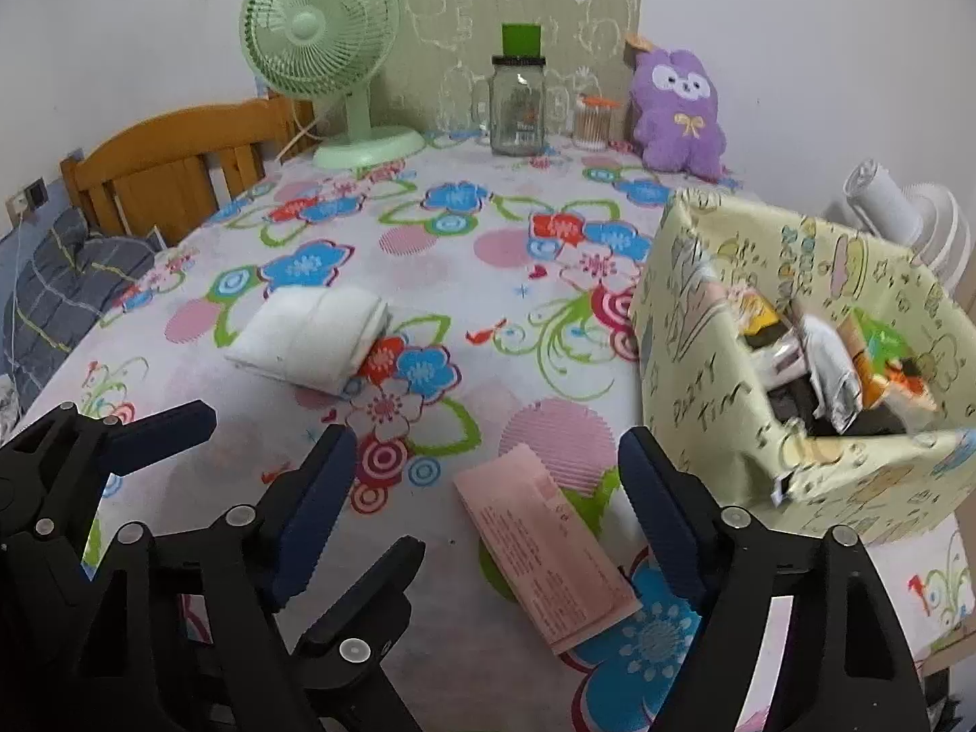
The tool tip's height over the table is 6 centimetres.
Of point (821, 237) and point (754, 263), point (821, 237) is higher.
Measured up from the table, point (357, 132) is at 4 centimetres.
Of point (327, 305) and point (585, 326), point (327, 305) is higher.
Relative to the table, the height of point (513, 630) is 0 centimetres.
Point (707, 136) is 6 centimetres above the table.
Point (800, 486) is 9 centimetres above the table.
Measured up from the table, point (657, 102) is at 9 centimetres.
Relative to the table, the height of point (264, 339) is 2 centimetres.
